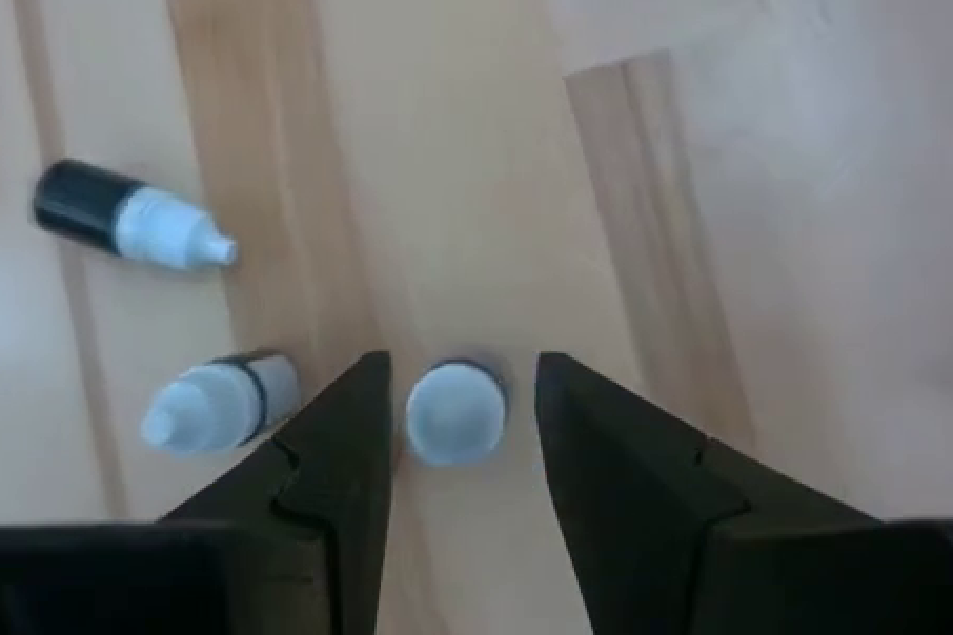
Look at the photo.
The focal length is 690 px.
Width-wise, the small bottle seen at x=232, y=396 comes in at 1.7 cm.
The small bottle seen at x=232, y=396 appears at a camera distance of 13.3 cm.
